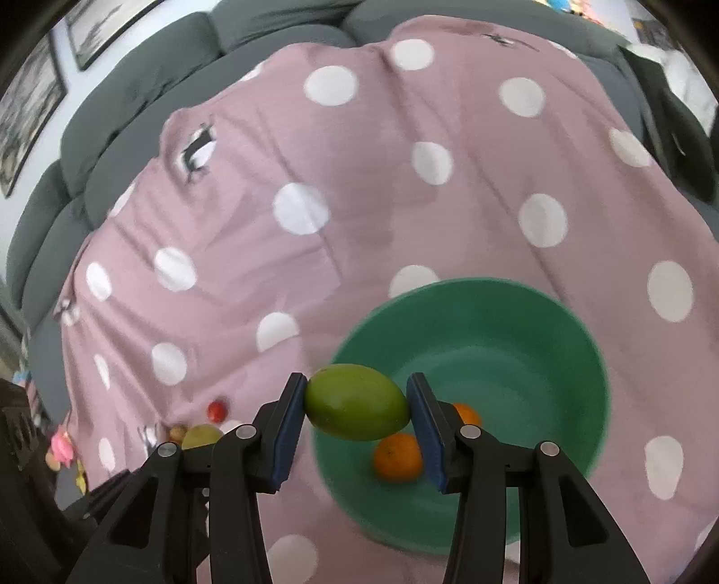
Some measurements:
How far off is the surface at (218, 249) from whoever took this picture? Somewhere near 12.9 inches.
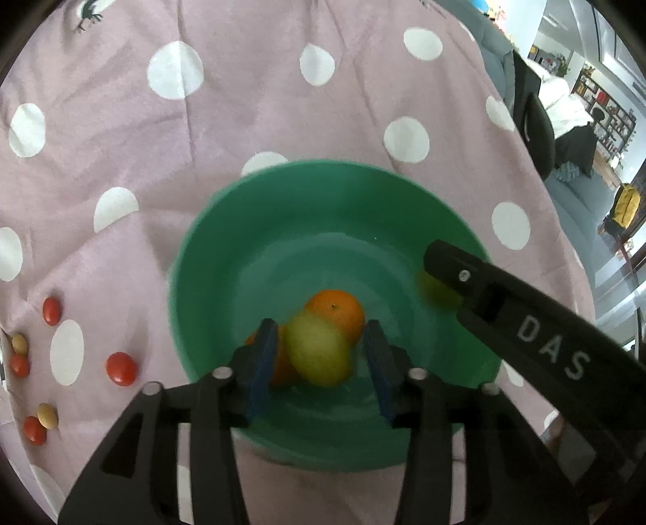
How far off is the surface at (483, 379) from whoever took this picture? Somewhere near 4.3 inches.
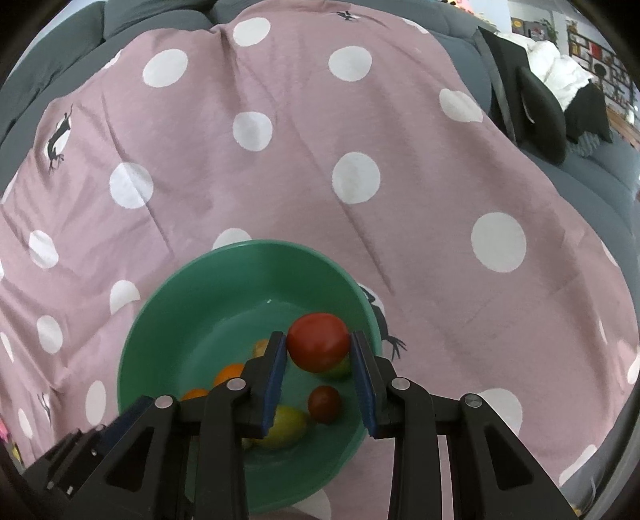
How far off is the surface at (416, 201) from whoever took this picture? Somewhere near 10.5 inches.
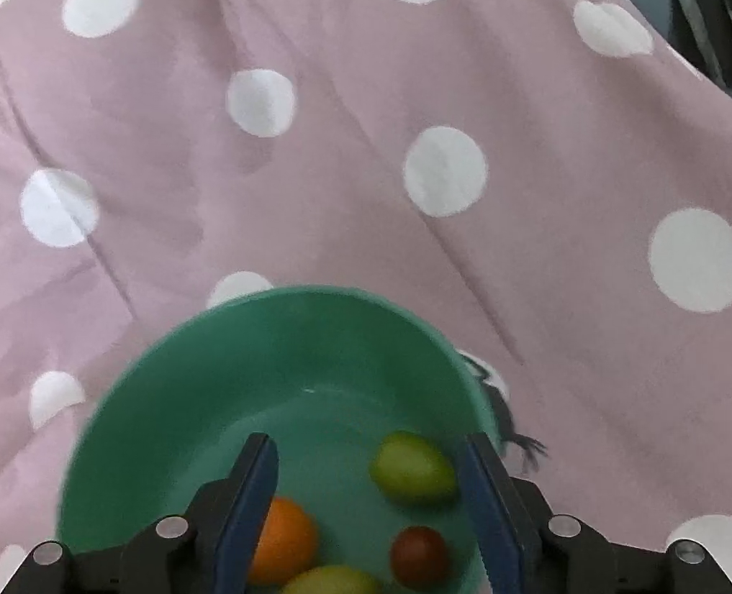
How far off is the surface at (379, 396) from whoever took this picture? Somewhere near 9.2 inches.
